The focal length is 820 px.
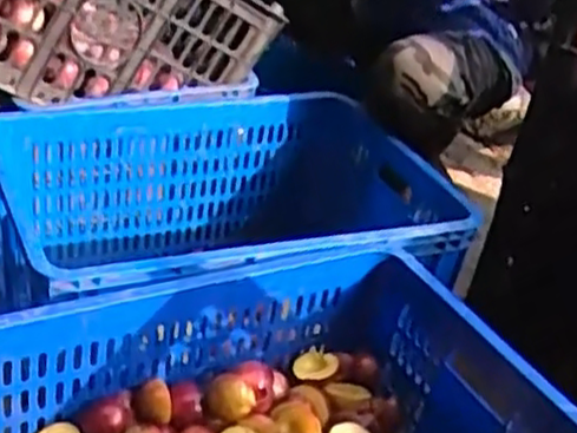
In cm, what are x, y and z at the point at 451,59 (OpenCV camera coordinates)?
(21.0, -20.4, 108.1)

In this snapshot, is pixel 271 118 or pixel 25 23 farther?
pixel 271 118

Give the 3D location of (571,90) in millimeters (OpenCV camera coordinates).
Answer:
(358, -161, 1073)

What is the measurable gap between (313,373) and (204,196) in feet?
1.38

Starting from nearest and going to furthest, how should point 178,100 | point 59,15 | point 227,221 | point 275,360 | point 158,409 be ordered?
point 158,409 → point 275,360 → point 59,15 → point 178,100 → point 227,221

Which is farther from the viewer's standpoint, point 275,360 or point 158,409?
point 275,360

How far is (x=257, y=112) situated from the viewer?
3.870 feet

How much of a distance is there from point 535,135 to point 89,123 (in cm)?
59.9

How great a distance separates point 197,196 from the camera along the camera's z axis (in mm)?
1231

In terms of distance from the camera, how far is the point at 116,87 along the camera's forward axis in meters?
1.14

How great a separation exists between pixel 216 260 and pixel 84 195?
1.282 feet

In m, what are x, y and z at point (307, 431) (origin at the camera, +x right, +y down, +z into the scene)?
(0.018, 0.216, 0.838)

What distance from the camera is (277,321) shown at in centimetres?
89.9

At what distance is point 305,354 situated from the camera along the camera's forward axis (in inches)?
36.51

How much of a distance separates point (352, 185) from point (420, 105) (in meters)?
0.23

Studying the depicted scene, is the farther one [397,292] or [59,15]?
[59,15]

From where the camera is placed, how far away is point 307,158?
125.1 centimetres

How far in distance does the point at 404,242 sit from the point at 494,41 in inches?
21.11

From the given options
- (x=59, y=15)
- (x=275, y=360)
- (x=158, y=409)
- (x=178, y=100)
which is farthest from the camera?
(x=178, y=100)

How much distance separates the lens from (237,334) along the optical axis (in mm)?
879

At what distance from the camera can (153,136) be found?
3.743 feet

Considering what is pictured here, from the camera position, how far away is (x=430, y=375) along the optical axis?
905 mm

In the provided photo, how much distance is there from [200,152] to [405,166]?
0.30m
